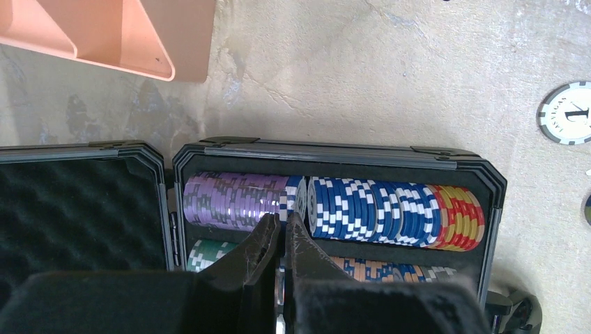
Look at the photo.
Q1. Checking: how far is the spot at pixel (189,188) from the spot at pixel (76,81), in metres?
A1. 0.180 metres

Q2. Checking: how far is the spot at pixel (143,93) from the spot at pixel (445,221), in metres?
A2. 0.254 metres

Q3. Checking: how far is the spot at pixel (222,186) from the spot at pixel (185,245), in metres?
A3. 0.065 metres

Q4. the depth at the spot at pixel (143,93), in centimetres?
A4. 25.9 centimetres

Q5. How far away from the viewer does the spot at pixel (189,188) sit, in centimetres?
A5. 19.4 centimetres

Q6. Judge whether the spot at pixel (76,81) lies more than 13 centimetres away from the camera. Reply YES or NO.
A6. YES

